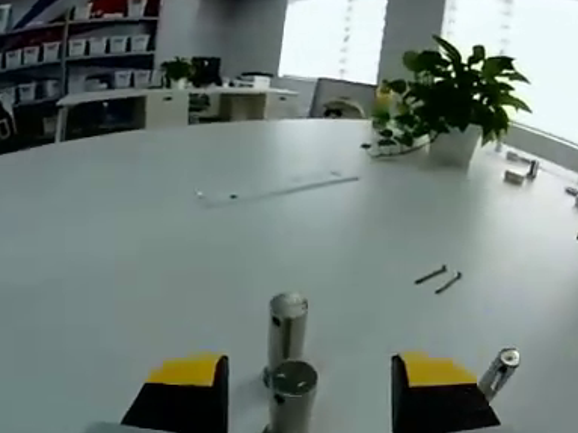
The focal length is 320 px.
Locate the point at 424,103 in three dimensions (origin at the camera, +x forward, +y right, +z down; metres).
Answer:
(0.763, 0.360, -0.305)

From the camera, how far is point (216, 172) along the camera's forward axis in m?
0.534

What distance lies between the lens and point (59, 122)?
7.173 feet

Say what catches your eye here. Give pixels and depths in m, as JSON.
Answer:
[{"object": "fitted pin", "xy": [498, 371], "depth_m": 0.120}]

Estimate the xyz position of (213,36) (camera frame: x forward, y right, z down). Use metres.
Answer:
(4.766, -1.326, -3.075)

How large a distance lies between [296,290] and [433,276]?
145 mm

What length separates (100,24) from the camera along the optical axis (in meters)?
3.501

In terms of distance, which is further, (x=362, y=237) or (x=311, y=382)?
(x=362, y=237)

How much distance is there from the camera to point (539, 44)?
1565 mm

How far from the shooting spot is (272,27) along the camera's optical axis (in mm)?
4035

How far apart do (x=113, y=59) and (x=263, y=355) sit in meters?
5.070

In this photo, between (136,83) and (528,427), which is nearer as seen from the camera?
(528,427)

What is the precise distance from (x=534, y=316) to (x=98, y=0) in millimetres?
5724

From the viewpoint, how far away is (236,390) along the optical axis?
17.2 centimetres

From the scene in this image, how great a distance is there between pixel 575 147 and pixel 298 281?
2413 mm

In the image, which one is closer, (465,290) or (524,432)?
(524,432)

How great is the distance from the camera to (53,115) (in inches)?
137.62

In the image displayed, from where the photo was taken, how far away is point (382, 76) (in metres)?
2.731
